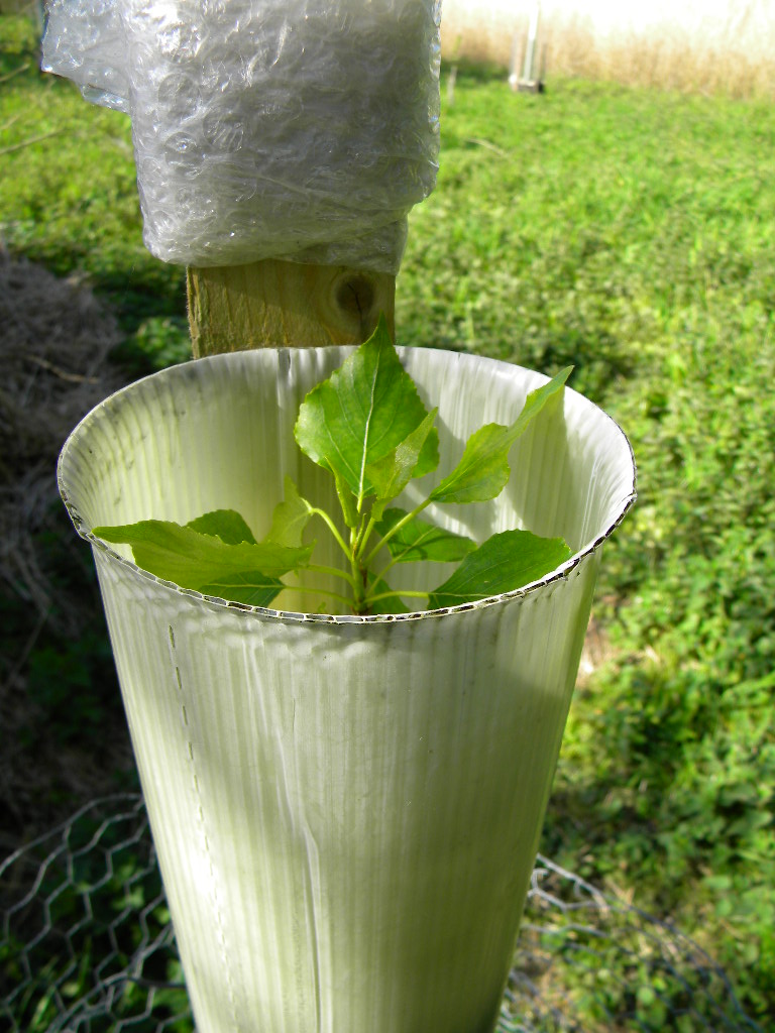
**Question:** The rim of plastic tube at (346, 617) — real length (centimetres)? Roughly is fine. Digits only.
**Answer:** 10

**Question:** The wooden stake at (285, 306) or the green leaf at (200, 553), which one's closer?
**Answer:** green leaf

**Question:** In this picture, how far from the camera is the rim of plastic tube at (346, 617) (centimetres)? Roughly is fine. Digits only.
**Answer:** 23

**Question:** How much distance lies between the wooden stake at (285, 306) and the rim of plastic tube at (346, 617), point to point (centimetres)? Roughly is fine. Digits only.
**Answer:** 12

